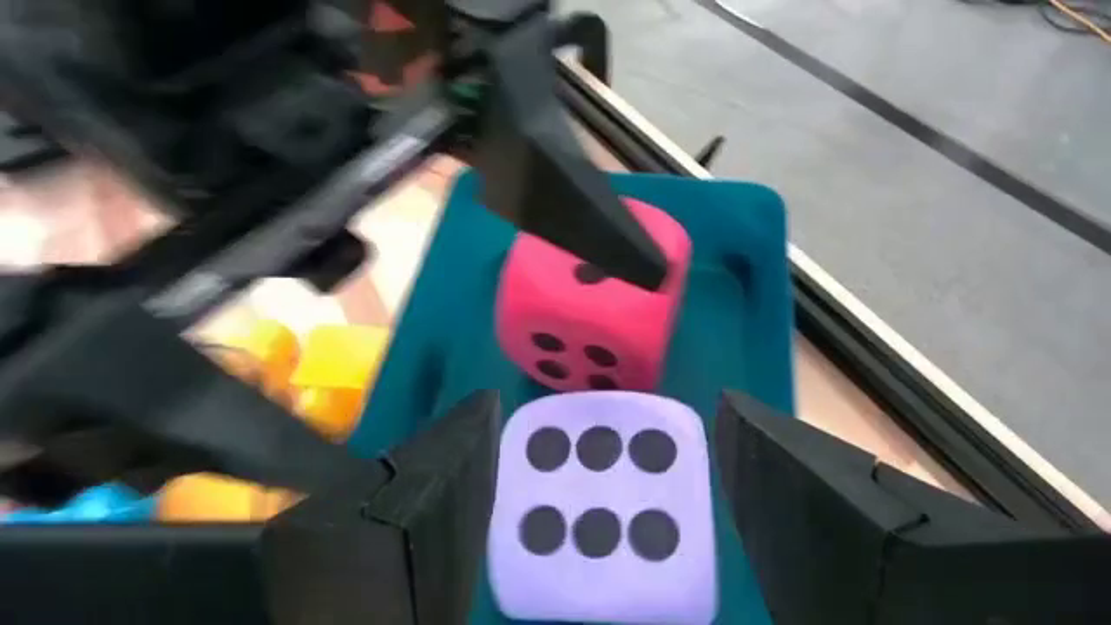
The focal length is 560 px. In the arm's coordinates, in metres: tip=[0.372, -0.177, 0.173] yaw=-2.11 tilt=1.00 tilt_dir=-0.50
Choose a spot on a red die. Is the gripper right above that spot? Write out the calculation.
Red die: at (582, 313)
Going straight down, the gripper lands at: (605, 549)
Offset right in the image ≈ -0.005 m
Offset up in the image ≈ 0.100 m
Image right, in the arm's axes = (cos(yaw), sin(yaw)) = (cos(-2.11), sin(-2.11)) = (-0.513, -0.858)
Image up, in the arm's axes = (-sin(yaw), cos(yaw)) = (0.858, -0.513)
Move = offset right × image right + offset up × image up = -0.005 × (-0.513, -0.858) + 0.100 × (0.858, -0.513) = (0.088, -0.047) m
Target = tip + move = (0.372, -0.177) + (0.088, -0.047) = (0.460, -0.224) m
Length of the move = √(0.088² + (-0.047)²) = 0.100 m
Lined up (within 0.02 m)? 0.100 ≥ 0.02, so no
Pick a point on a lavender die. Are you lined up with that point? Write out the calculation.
Lavender die: at (598, 495)
Going straight down, the gripper lands at: (605, 549)
Offset right in the image ≈ -0.002 m
Offset up in the image ≈ 0.019 m
Image right, in the arm's axes = (cos(yaw), sin(yaw)) = (cos(-2.11), sin(-2.11)) = (-0.513, -0.858)
Image up, in the arm's axes = (-sin(yaw), cos(yaw)) = (0.858, -0.513)
Move = offset right × image right + offset up × image up = -0.002 × (-0.513, -0.858) + 0.019 × (0.858, -0.513) = (0.017, -0.008) m
Target = tip + move = (0.372, -0.177) + (0.017, -0.008) = (0.389, -0.185) m
Length of the move = √(0.017² + (-0.008)²) = 0.019 m
Lined up (within 0.02 m)? 0.019 < 0.02, so yes
